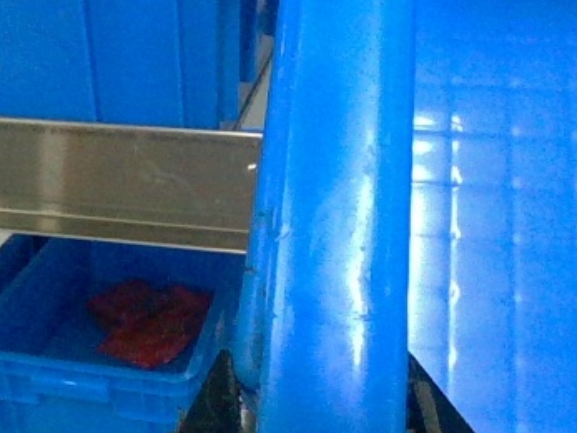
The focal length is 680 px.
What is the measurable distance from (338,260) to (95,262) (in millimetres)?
1192

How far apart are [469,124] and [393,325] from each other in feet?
0.663

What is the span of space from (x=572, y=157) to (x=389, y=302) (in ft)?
0.674

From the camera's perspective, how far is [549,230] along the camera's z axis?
0.247 meters

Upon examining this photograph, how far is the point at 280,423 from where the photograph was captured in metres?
0.071

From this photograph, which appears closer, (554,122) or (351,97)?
(351,97)

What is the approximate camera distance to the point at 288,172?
0.084 m

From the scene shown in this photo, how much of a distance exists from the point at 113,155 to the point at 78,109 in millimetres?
59

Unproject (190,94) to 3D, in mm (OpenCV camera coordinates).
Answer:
(-73, -90, 494)

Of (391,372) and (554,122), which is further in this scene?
(554,122)

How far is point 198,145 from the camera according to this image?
46.6 centimetres

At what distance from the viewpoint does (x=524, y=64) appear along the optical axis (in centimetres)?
27.0

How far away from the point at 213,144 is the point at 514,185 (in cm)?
25.3

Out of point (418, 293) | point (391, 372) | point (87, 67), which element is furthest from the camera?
point (87, 67)

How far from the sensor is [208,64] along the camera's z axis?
480mm

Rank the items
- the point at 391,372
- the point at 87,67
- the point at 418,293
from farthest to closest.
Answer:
the point at 87,67 > the point at 418,293 > the point at 391,372

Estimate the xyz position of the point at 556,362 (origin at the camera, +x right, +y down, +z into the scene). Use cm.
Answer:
(8.8, 4.8, 22.6)

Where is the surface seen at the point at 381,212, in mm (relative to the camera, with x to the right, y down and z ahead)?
(11, -1, 81)

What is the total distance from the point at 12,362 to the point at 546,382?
2.640 feet

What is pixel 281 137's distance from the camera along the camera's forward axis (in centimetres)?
8.7

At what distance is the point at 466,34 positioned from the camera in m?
0.277

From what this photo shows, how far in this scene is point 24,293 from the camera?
3.336 ft

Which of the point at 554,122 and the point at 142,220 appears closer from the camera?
the point at 554,122
